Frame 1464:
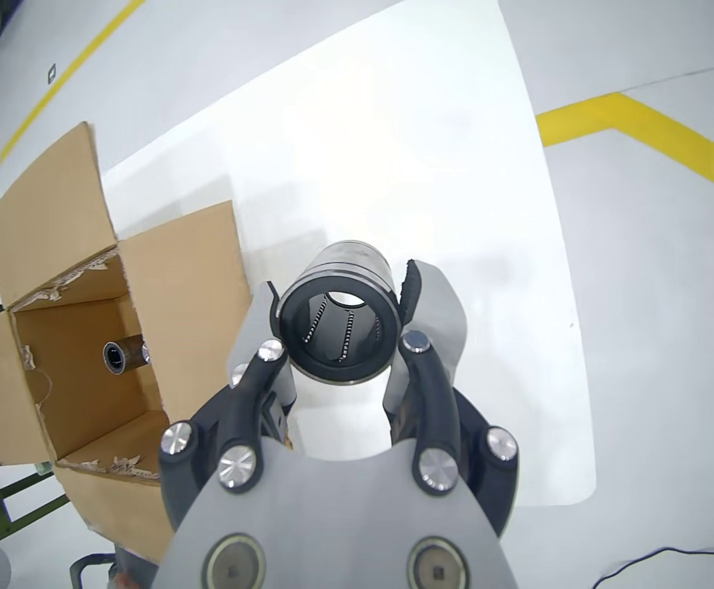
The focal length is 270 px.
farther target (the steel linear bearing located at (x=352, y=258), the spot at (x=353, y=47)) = The spot at (x=353, y=47)
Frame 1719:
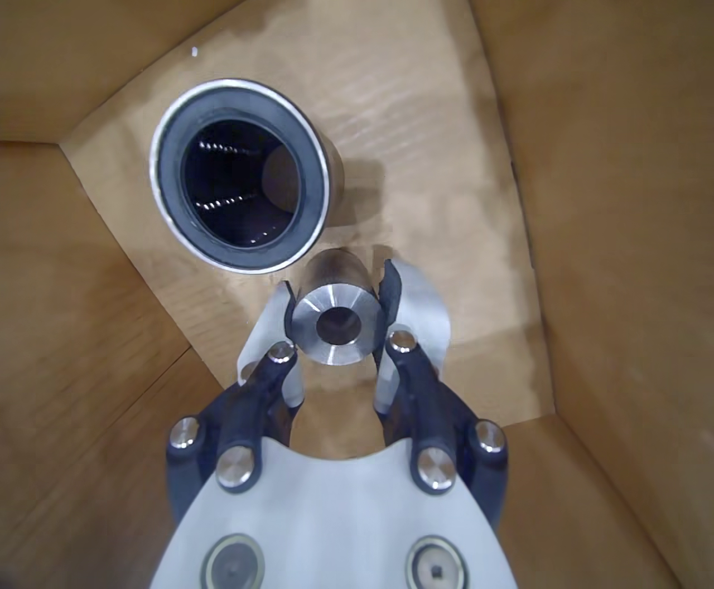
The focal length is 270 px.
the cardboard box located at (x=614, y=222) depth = 0.08 metres
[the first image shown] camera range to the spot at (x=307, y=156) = 0.33 metres
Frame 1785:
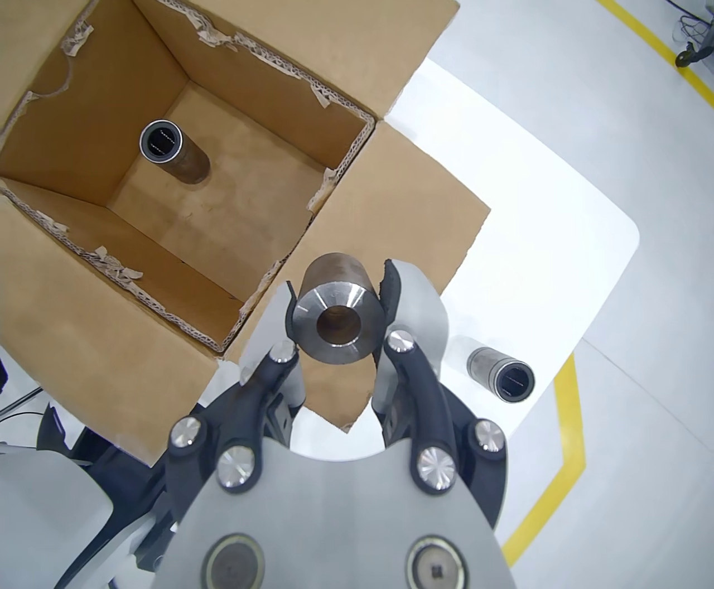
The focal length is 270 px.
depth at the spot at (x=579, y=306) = 0.36 metres
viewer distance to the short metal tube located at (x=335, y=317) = 0.11 metres
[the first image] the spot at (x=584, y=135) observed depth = 0.70 metres
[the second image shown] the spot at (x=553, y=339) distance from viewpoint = 0.15 metres
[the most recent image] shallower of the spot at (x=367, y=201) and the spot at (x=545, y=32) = The spot at (x=367, y=201)
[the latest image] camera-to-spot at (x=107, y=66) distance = 0.26 metres
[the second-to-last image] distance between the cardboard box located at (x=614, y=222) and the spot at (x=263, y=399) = 0.12 metres
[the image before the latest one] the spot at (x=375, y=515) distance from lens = 0.05 metres
